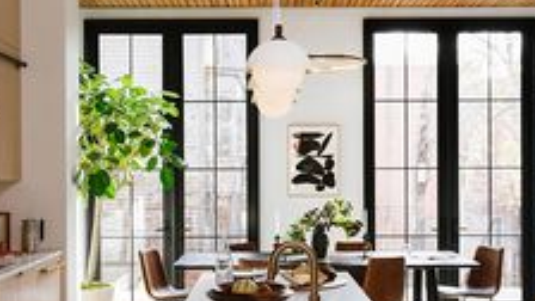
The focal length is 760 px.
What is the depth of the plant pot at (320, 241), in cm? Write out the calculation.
Opposite edges: (320, 222), (320, 260)
Physical size ≈ 23.4 cm
Size in pixels = 260 − 222 = 38 px
Depth = focal length × physical size / size in pixels = 760 × 23.4 / 38 = 468.0 cm
